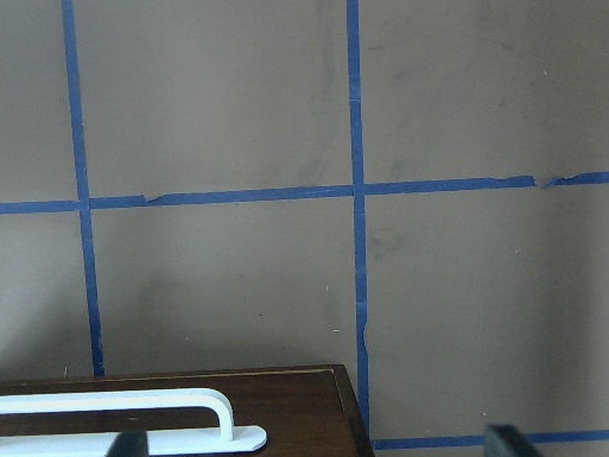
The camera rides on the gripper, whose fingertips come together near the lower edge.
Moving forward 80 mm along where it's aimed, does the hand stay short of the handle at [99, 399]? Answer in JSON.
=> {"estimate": true}
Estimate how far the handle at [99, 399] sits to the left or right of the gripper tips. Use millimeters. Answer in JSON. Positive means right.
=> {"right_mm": -119}
